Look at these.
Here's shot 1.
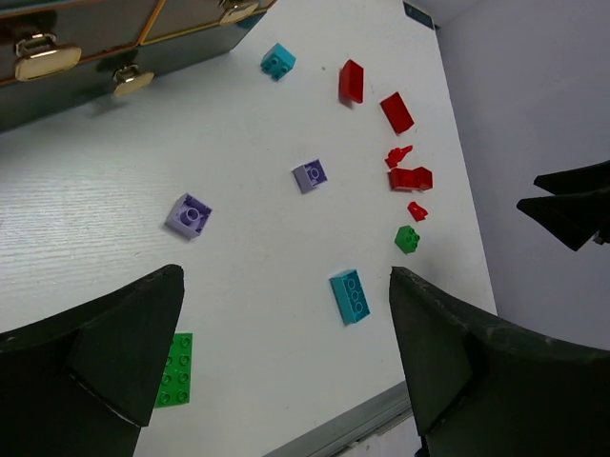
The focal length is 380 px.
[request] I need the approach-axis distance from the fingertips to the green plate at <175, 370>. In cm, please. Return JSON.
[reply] {"answer_cm": 3.7}
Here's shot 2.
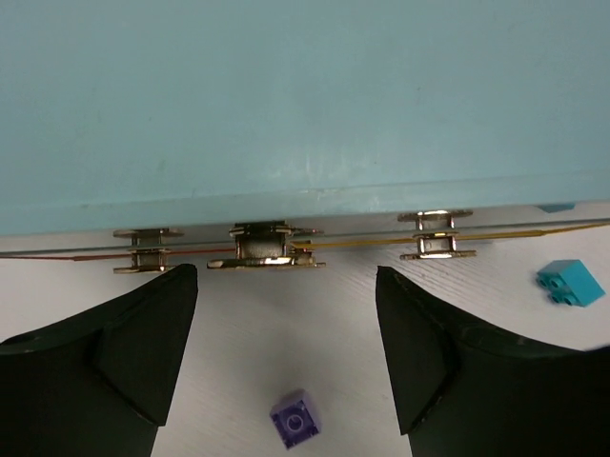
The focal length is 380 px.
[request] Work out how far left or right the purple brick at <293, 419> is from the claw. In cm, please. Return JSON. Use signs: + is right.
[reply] {"right_cm": 0.2}
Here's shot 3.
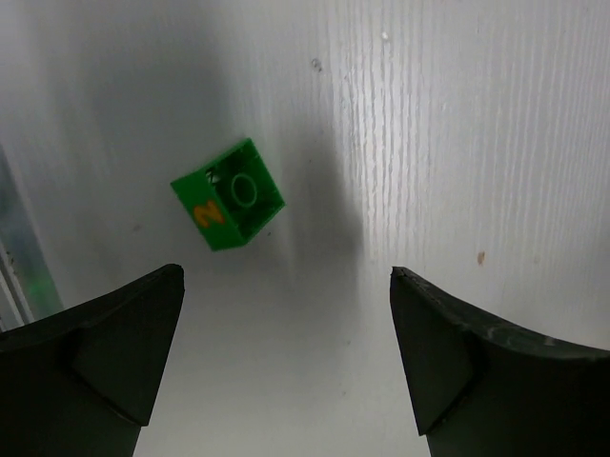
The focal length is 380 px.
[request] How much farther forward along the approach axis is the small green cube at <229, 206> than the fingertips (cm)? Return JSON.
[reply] {"answer_cm": 1.4}
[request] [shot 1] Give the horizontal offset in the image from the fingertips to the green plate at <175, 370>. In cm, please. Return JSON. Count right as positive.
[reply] {"right_cm": -10.9}
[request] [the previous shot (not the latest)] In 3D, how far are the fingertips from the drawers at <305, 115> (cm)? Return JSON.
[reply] {"answer_cm": 6.7}
